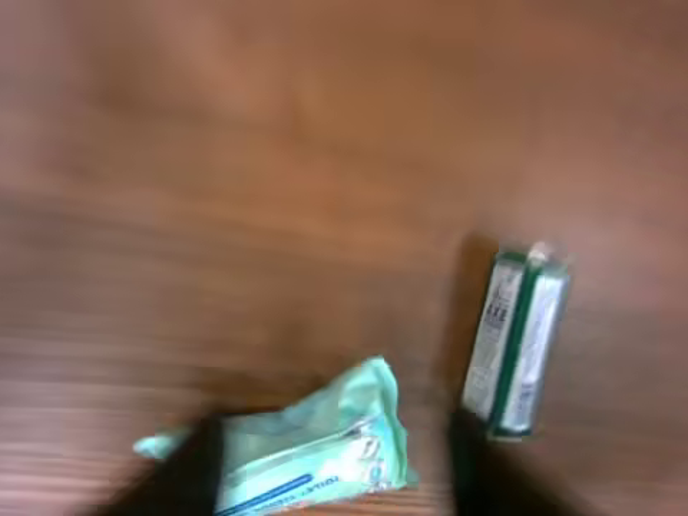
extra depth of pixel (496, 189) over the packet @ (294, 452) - 54 mm.
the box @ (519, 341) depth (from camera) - 240 mm.
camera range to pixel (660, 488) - 322 mm.
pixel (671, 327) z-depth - 303 mm.
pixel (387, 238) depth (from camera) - 251 mm.
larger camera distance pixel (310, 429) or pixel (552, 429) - Pixel (552, 429).
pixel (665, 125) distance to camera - 279 mm.
